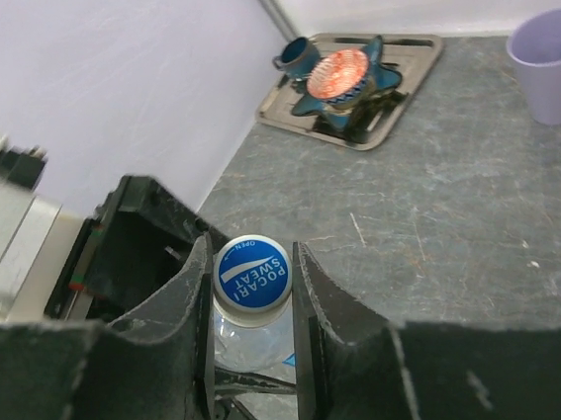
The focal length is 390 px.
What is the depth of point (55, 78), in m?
0.671
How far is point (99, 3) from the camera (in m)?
0.685
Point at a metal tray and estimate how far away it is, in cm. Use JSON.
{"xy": [412, 54], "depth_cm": 71.1}
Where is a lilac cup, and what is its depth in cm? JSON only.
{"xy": [544, 47], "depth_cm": 47.3}
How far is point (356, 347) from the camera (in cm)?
4.3
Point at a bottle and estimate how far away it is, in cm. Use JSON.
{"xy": [251, 269], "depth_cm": 13.6}
